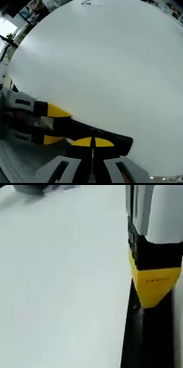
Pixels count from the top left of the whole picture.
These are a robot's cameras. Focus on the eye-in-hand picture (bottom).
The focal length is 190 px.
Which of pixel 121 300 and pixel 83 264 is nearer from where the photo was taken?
pixel 121 300

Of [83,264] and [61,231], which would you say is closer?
[83,264]

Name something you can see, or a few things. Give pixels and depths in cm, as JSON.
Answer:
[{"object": "long black remote control", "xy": [148, 353], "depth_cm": 11.8}, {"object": "white table", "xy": [16, 300], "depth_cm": 21.3}]

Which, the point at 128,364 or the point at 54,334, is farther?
the point at 54,334

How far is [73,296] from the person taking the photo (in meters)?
0.195

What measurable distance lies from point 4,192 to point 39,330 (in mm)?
842

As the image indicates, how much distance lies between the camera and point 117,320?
0.160m

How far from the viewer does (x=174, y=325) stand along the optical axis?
0.457 ft

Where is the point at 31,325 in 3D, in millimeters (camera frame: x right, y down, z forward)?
(-64, 48, 180)

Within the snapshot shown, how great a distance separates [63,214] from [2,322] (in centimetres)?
24.7

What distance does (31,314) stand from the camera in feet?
0.628

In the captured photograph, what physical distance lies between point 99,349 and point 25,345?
0.246 ft

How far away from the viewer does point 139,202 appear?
69 millimetres

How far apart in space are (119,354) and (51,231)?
24.7 centimetres

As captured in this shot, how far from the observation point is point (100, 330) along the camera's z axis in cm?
15.7

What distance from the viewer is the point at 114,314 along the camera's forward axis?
0.541 feet

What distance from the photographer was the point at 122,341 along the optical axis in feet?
0.471

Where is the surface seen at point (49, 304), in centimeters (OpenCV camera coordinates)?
(-4.6, 2.9, 19.5)
